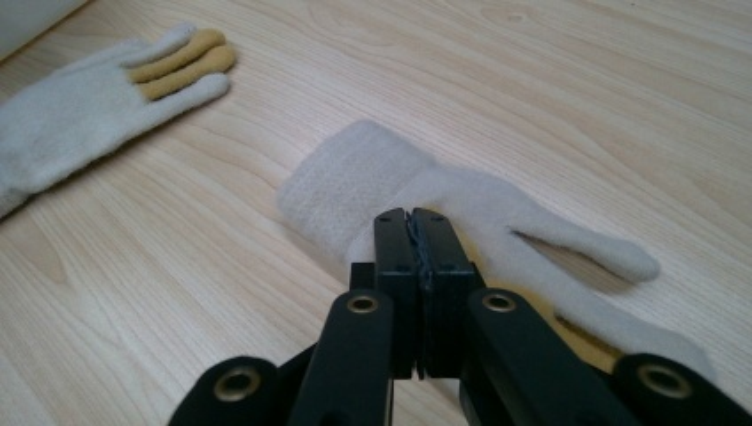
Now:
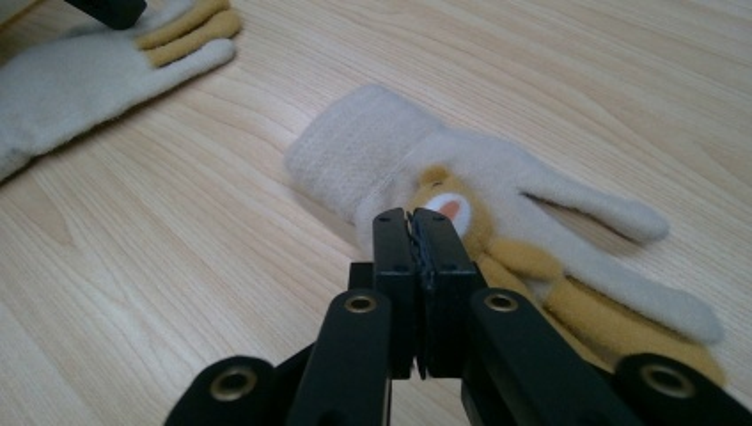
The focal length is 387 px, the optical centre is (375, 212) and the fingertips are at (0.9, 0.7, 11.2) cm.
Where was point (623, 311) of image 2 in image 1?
[615, 354]
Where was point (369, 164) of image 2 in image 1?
[360, 204]
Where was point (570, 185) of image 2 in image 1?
[560, 224]
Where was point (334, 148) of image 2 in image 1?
[325, 187]
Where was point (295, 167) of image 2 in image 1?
[286, 206]
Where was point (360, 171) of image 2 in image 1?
[351, 211]
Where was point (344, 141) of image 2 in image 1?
[335, 180]
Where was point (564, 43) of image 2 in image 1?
[555, 74]
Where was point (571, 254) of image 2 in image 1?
[563, 295]
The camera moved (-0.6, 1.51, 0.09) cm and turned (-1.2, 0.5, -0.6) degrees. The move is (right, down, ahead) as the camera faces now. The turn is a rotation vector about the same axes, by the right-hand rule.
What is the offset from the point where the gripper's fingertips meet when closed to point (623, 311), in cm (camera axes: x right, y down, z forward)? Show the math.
Same point in image 1: (615, 354)
Lens distortion: small
Without the rotation = (615, 354) rotated by (1.2, -0.5, 0.6) degrees = (607, 347)
Disparity in y = 347 - 311 = 36 px
Pixels from centre = 347 - 212 = 135 px
Depth = (focal length · move down - pixels from centre · move ahead) / disparity = (387 · 1.51 - 135 · 0.09) / 36 = (584.37 - 12.15) / 36 = 572.22 / 36 = 15.9 cm
Right of the camera = (x - centre x) · depth / focal length = (623 - 375) · 15.9 / 387 = 10.2 cm
Down from the camera = (y - centre y) · depth / focal length = (311 - 212) · 15.9 / 387 = 4.1 cm
From the fingertips = (right, down, depth) - fingertips = (10.2, 4.1, 15.9) - (0.9, 0.7, 11.2) = (9.3, 3.4, 4.7) cm
Is that point where the fingertips would close? no
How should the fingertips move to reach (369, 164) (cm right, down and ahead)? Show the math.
Same point in image 1: (360, 204)
Lens distortion: small
Without the rotation = (360, 204) rotated by (1.2, -0.5, 0.6) degrees = (357, 196)
Disparity in y = 196 - 164 = 32 px
Pixels from centre = 196 - 212 = -16 px
Depth = (focal length · move down - pixels from centre · move ahead) / disparity = (387 · 1.51 - (-16) · 0.09) / 32 = (584.37 - (-1.44)) / 32 = 585.81 / 32 = 18.3 cm
Right of the camera = (x - centre x) · depth / focal length = (369 - 375) · 18.3 / 387 = -0.3 cm
Down from the camera = (y - centre y) · depth / focal length = (164 - 212) · 18.3 / 387 = -2.3 cm
From the fingertips = (right, down, depth) - fingertips = (-0.3, -2.3, 18.3) - (0.9, 0.7, 11.2) = (-1.2, -3.0, 7.1) cm
Is that point where the fingertips would close? no
